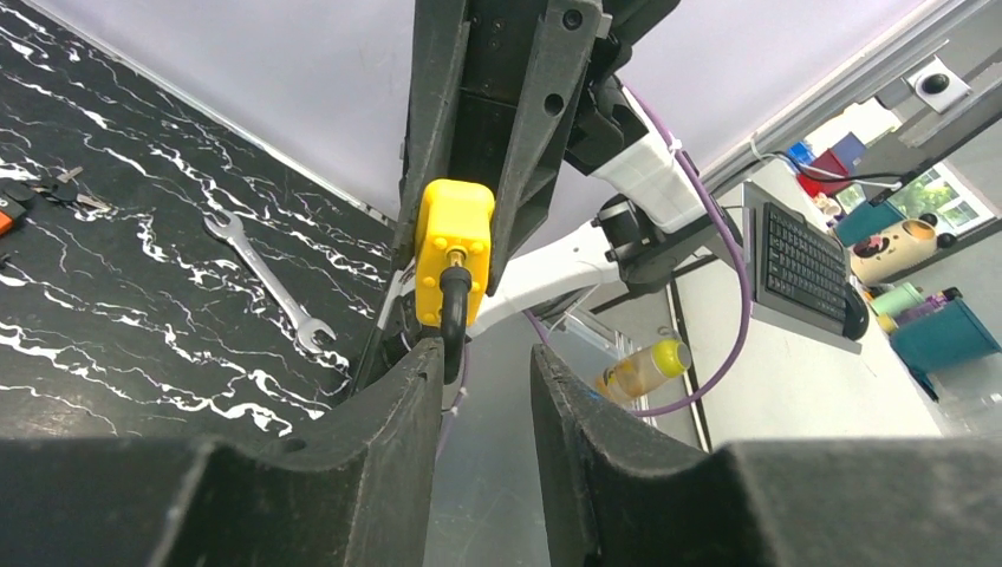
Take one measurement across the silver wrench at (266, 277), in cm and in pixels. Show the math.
True span ≈ 20.0 cm
Edge pixels: (215, 215), (315, 336)
Span in the image = √((315 − 215)² + (336 − 215)²) = 157 px
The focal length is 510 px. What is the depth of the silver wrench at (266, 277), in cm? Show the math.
Depth = focal length × true span / span in the image = 510 × 20.0 / 157 = 65.0 cm
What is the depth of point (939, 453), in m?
0.03
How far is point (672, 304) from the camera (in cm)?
323.3
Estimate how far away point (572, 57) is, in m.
0.20
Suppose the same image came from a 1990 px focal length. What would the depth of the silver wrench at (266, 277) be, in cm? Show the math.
Depth = focal length × true span / span in the image = 1990 × 20.0 / 157 = 253.5 cm
